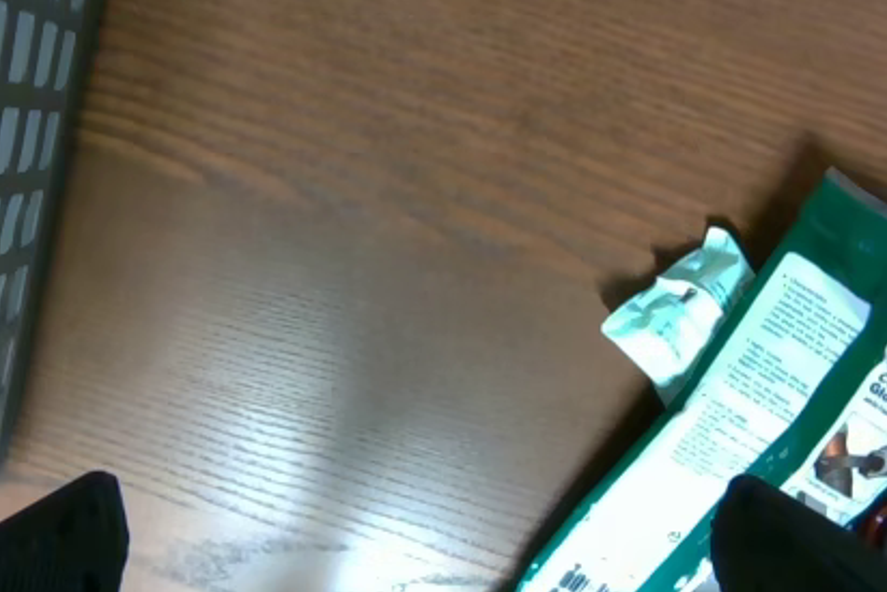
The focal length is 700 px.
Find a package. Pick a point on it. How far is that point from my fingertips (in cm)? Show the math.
Where the fingertips would meet: pixel (403, 512), depth: about 9.5 cm
Package: pixel (659, 328), depth: about 35.6 cm
Forward = object depth - fingertip depth = 35.6 - 9.5 = 26.1 cm
Right of the fingertips: about 12.8 cm
Down from the fingertips: about -0.2 cm
Distance = sqrt(forward^2 + right^2 + down^2) = sqrt(26.1^2 + 12.8^2 + (-0.2)^2) = 29.1 cm
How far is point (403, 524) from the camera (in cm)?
39.7
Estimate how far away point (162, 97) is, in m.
0.364
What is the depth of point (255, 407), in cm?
38.7
